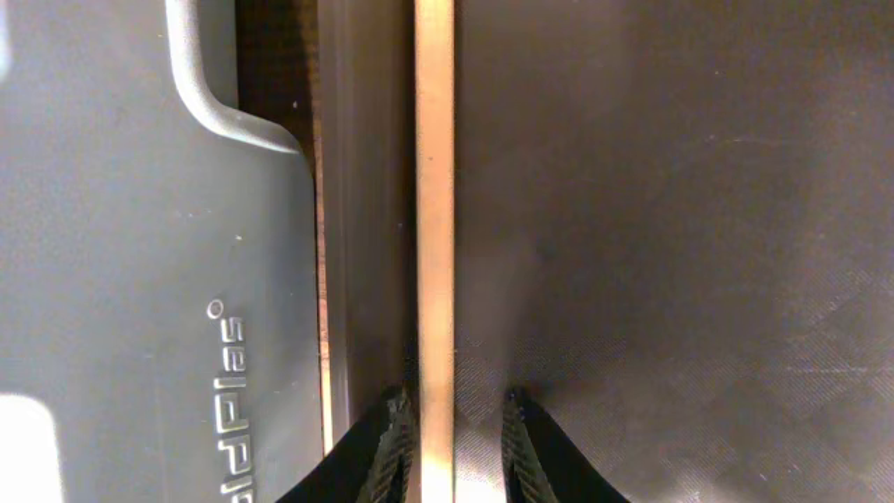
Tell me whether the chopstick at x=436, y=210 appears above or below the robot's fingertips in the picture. above
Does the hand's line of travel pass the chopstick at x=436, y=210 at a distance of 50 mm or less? yes
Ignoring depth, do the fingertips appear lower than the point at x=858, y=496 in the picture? no
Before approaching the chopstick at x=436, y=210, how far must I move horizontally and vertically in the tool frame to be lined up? 0.2 cm left / 3.8 cm up
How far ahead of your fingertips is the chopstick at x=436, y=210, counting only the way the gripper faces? 1.9 cm
